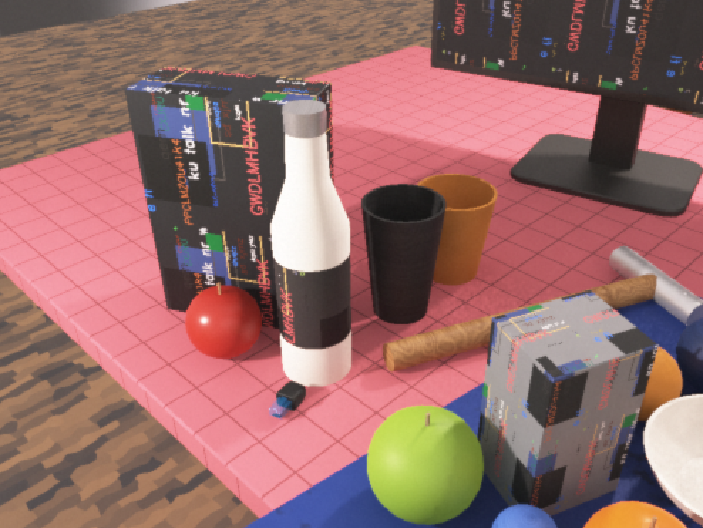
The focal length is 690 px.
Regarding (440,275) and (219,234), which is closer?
(219,234)

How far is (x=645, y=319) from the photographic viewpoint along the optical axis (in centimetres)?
64.9

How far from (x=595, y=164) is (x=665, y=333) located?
351 millimetres

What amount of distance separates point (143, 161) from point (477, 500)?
1.244 feet

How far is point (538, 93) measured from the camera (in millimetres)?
1188

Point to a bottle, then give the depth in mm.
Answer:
(312,255), 509 mm

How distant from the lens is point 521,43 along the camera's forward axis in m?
0.89

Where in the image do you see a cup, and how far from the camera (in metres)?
(402, 248), 0.593 metres

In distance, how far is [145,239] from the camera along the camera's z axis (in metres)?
0.79

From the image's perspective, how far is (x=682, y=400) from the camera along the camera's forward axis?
508mm

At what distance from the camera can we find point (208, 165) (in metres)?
0.57

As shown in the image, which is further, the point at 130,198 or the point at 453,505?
the point at 130,198

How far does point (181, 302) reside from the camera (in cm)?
66.3

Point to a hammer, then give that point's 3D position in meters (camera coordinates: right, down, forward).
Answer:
(616, 295), at (0.249, 0.029, 0.645)

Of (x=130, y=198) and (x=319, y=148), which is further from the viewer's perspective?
(x=130, y=198)

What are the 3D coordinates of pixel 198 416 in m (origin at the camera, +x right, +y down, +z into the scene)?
(-0.122, 0.121, 0.552)

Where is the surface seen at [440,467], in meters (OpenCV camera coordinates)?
(0.055, 0.125, 0.425)

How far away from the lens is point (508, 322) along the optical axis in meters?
0.43

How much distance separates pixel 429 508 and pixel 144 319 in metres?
0.35

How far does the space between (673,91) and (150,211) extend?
24.31 inches
